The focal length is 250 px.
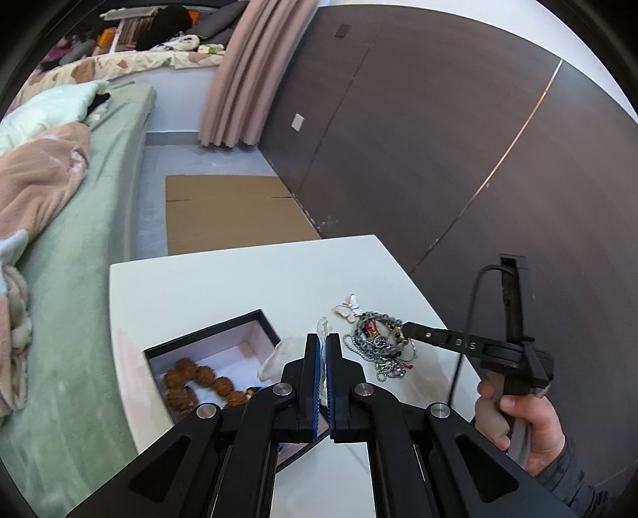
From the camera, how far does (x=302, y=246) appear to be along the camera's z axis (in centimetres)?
36.1

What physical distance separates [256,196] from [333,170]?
0.420m

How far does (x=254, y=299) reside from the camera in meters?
0.269

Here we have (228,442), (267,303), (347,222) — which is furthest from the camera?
(347,222)

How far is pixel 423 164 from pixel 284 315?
69.1 centimetres

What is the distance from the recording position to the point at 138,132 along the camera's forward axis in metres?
0.580

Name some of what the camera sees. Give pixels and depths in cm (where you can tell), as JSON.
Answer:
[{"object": "dark panelled wall", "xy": [438, 139], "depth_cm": 62.1}, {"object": "thin clear plastic bag", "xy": [322, 330]}, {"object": "brown beaded bracelet", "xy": [199, 383]}, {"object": "green-covered bed", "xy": [79, 238]}, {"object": "white table", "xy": [239, 279], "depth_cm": 27.8}, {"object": "open black-rimmed jewelry box", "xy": [207, 346], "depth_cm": 18.4}]

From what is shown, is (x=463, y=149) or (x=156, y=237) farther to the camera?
(x=156, y=237)

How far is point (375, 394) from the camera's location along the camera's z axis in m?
0.074

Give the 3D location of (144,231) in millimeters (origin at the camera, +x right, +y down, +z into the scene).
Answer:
(-685, -175, 763)

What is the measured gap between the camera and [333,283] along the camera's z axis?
1.105 feet

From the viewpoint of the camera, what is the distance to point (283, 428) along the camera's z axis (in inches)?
2.50

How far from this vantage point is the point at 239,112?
46.53 inches

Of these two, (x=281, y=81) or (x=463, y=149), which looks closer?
(x=463, y=149)

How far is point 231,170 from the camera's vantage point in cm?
125.8

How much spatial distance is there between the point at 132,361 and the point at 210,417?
0.572 ft

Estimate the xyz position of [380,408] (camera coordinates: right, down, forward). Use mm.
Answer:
(18, 41, 67)

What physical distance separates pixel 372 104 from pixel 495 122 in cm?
49.8
